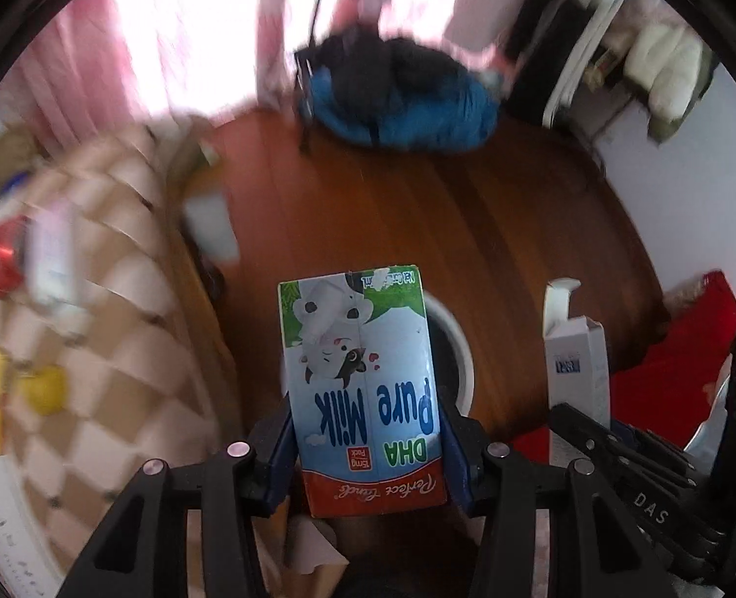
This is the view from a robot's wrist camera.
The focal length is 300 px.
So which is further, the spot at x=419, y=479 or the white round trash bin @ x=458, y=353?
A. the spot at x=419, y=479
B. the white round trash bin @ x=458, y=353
B.

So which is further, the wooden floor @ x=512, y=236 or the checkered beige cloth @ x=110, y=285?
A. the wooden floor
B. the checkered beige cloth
A.

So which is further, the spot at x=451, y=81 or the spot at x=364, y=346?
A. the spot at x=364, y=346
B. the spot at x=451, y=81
B.

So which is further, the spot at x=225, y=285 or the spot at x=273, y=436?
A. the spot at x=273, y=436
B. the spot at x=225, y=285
B.

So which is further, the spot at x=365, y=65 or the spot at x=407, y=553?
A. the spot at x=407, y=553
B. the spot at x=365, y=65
B.

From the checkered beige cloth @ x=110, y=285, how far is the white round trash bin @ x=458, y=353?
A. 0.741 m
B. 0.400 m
B.

